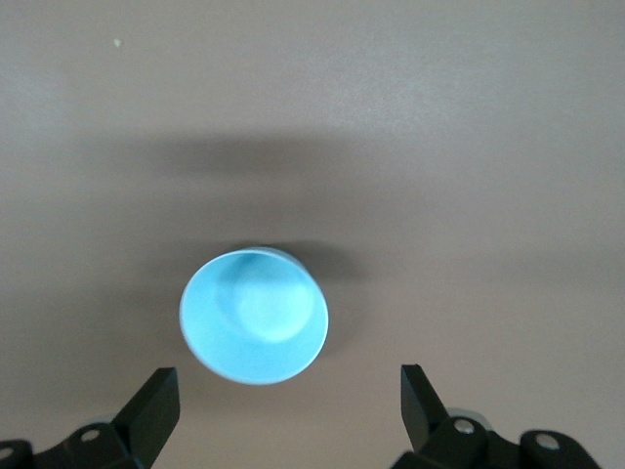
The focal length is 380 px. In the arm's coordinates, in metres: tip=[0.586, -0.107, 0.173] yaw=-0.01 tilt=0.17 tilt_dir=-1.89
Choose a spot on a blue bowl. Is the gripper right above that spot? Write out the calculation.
Blue bowl: at (252, 307)
Going straight down, the gripper lands at: (311, 248)
Error right in the image: about -0.055 m
Error up in the image: about -0.057 m
Image right, in the arm's axes = (cos(yaw), sin(yaw)) = (cos(-0.01), sin(-0.01)) = (1.000, -0.010)
Image up, in the arm's axes = (-sin(yaw), cos(yaw)) = (0.010, 1.000)
Move = error right * image right + error up * image up = -0.055 * (1.000, -0.010) + (-0.057) * (0.010, 1.000) = (-0.056, -0.056) m
New position = tip + move = (0.586, -0.107) + (-0.056, -0.056) = (0.530, -0.163) m
Length of the move = sqrt((-0.056)^2 + (-0.056)^2) = 0.079 m
Lined up (within 0.02 m)? 0.079 >= 0.02, so no
